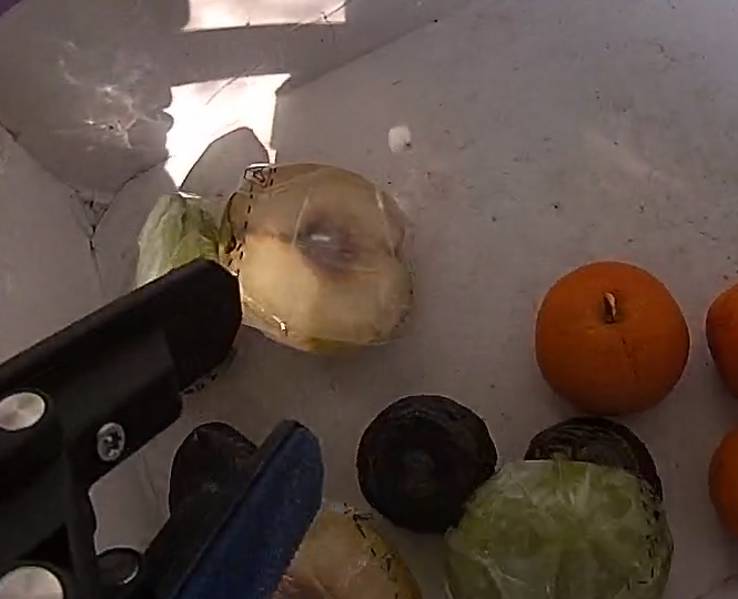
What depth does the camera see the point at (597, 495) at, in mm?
About 155 millimetres
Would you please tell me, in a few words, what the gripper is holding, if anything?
Nothing between its jaws
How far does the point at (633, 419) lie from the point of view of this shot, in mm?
About 197 millimetres
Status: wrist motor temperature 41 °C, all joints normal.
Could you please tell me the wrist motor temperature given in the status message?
The wrist motor temperature is 41 °C.
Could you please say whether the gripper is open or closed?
The gripper is open.
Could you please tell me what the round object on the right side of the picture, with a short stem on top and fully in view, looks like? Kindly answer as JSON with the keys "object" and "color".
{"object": "round pumpkin-like or orange-like item", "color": "orange"}
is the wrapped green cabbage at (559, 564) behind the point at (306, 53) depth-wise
Nope
